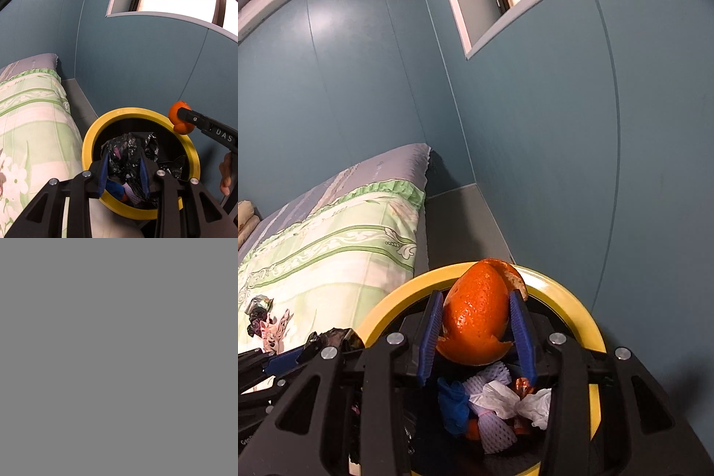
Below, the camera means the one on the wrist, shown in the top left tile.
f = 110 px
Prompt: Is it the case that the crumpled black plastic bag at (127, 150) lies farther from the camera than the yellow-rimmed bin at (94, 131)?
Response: No.

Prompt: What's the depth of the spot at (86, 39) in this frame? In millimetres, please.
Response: Roughly 900 millimetres.

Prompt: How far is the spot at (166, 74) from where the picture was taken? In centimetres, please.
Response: Roughly 35.6 centimetres.

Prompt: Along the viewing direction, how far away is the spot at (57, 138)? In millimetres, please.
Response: Roughly 230 millimetres.

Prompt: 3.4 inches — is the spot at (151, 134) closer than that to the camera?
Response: No.

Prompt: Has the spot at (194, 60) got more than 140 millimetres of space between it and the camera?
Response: Yes.

